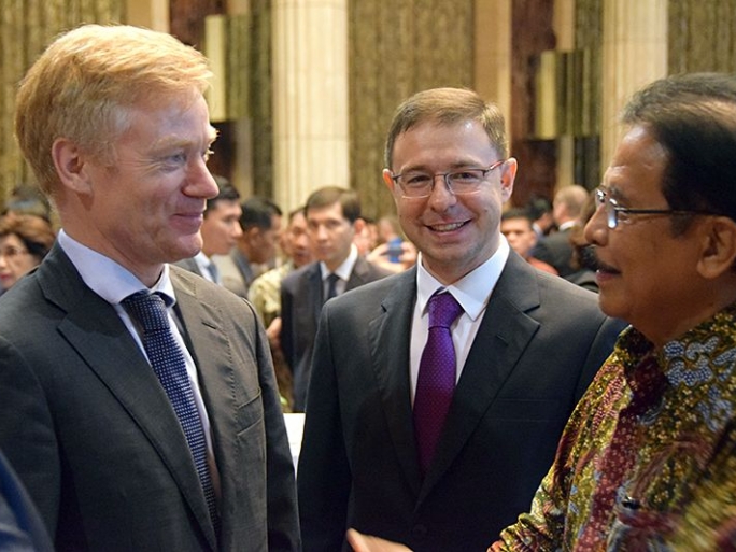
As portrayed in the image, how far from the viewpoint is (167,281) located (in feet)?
8.27

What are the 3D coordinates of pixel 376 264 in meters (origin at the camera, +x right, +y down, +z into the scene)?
(0.05, -0.07, 8.00)

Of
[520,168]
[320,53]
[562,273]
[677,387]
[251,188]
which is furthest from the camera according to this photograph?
[520,168]

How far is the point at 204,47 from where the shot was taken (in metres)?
13.7

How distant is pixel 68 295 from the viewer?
7.71 ft

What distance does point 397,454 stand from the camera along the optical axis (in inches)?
119

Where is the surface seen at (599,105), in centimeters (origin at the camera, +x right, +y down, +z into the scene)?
(283, -208, 1545)

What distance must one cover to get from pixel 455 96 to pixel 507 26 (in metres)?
13.2

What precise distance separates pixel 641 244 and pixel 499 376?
1011 millimetres

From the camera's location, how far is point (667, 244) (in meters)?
2.02

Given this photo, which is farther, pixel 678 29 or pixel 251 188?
pixel 678 29

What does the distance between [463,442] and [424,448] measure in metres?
0.13

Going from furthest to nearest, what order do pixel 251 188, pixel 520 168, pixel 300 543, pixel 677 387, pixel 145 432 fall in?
pixel 520 168 → pixel 251 188 → pixel 300 543 → pixel 145 432 → pixel 677 387

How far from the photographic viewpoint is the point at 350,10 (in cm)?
1495

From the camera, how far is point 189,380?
247 centimetres

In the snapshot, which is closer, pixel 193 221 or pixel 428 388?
pixel 193 221

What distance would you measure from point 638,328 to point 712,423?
10.6 inches

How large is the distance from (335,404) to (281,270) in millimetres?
5580

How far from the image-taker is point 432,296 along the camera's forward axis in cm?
313

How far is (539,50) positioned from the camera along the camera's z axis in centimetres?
1624

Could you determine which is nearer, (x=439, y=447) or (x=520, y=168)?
(x=439, y=447)

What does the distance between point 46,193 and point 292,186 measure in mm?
9254

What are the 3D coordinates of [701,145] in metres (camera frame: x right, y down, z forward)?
(0.52, -0.20, 1.96)
